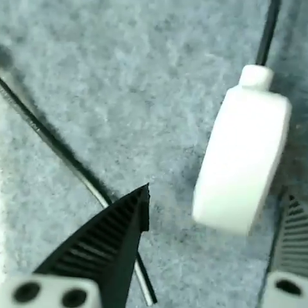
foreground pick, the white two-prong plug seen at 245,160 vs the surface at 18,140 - the white two-prong plug seen at 245,160
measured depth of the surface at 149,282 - 157 millimeters
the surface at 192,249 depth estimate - 145 millimeters
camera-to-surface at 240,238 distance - 135 millimeters
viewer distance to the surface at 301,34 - 99 millimeters
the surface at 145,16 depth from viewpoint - 113 millimeters
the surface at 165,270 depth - 154 millimeters
